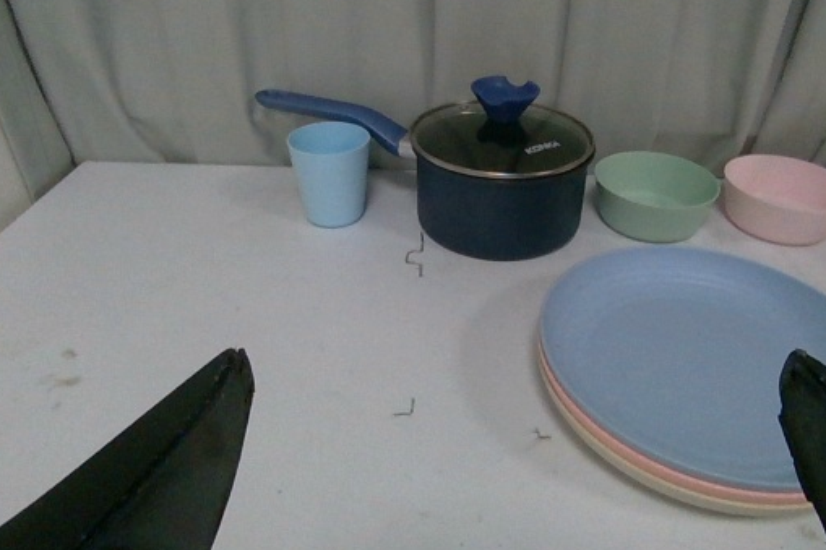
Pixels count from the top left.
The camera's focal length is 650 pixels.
Input: Should the end effector go left or right so it's aligned with the blue plate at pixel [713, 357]?
Output: Confirmed: right.
Input: Is the blue plate still farther away than 10 centimeters along the line the tool tip is pointing? Reply YES or NO.
Output: YES
